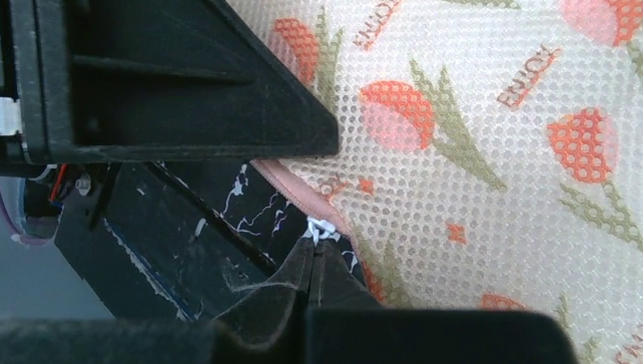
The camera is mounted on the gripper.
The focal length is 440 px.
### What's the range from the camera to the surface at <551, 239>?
11.2 cm

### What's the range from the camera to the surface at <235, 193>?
27.9 cm

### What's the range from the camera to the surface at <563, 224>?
11.2 cm

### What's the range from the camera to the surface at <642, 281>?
10.3 cm

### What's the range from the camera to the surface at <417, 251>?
12.2 cm

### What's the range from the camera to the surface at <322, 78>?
15.1 cm

